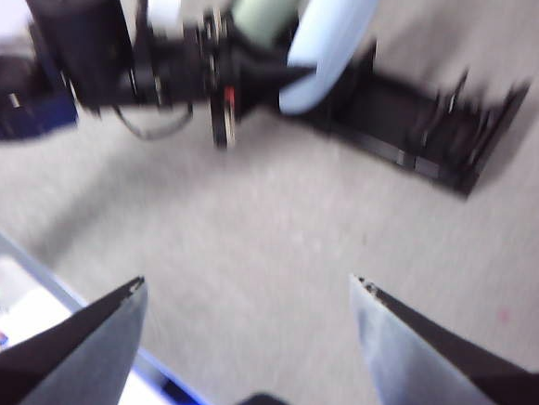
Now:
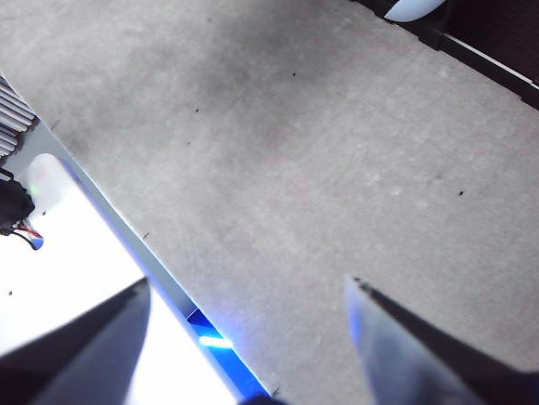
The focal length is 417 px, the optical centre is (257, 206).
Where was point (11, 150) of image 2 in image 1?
out of view
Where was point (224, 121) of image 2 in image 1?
[171, 209]
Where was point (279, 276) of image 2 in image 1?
[236, 331]
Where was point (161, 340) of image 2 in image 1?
out of view
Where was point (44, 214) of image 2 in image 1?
[6, 311]
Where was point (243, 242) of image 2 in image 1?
[201, 308]
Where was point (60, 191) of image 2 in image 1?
[23, 290]
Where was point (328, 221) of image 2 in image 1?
[269, 278]
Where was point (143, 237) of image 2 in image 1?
hidden
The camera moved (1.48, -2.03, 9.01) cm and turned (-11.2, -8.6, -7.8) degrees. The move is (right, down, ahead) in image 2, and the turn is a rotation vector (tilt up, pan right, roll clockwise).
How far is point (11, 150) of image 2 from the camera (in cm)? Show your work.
Match in image 1: out of view, so can't triangulate
Depth ≈ 169.6 cm
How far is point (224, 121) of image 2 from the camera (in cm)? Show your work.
Match in image 1: (171, 209)
Lens distortion: small
With the camera's turn undone = (171, 209) rotated by (11.2, 8.6, 7.8) degrees = (240, 120)
Disparity in x = 240 - 224 = 16 px
Pixels from centre = 240 - 257 = -17 px
Depth = (focal length · move right - pixels from centre · move ahead) / disparity = (417 · 1.48 - (-17) · 9.01) / 16 = (617.16 - (-153.17)) / 16 = 770.33 / 16 = 48.1 cm
